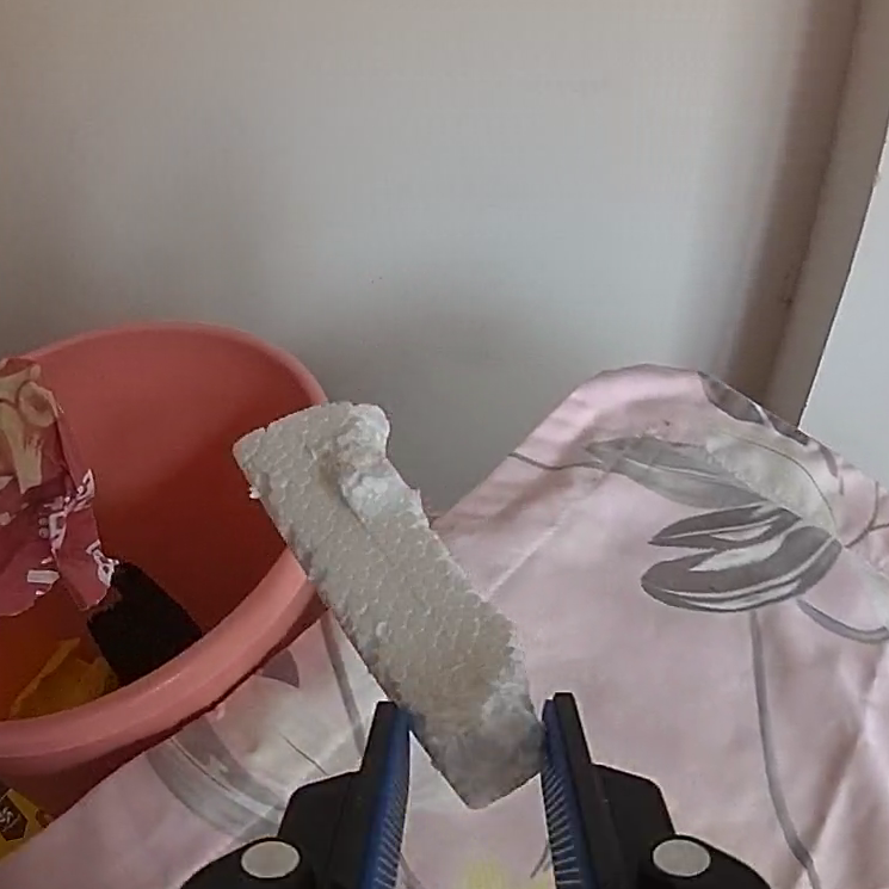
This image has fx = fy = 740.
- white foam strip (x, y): column 397, row 592
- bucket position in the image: column 229, row 376
